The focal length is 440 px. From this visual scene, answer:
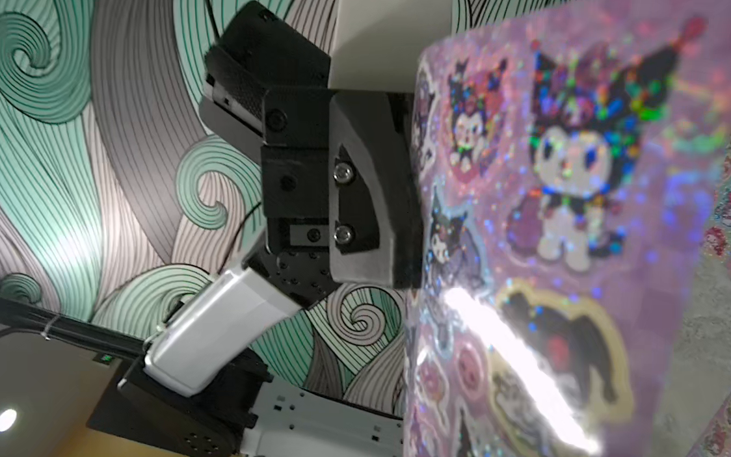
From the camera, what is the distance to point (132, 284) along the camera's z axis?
824 millimetres

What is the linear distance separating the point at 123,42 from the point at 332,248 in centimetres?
67.0

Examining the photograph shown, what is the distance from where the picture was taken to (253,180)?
716mm

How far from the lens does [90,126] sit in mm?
721

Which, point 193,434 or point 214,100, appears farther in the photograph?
point 193,434

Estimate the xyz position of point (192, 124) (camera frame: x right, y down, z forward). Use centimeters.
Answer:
(-26.4, -14.9, 69.7)

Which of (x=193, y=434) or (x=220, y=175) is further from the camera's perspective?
(x=220, y=175)

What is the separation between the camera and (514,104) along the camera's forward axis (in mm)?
57

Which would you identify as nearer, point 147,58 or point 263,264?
point 263,264

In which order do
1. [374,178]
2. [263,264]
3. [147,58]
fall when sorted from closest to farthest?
[374,178], [263,264], [147,58]

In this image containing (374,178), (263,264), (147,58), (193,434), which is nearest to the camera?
(374,178)

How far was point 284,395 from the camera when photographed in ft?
1.562

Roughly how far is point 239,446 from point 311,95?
14.37 inches

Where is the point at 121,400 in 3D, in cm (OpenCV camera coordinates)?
(-21.7, 14.4, 40.4)

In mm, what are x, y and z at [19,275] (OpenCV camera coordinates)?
(-633, 81, 845)

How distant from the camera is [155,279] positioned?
0.815m

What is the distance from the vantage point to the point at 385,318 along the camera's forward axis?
0.793 metres

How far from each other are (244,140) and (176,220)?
561 mm

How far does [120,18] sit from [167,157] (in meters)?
0.191

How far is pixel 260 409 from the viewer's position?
1.492 feet

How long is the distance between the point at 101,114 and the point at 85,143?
0.190 feet

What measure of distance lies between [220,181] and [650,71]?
0.735 meters

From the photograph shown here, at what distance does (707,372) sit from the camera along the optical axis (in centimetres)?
31.9
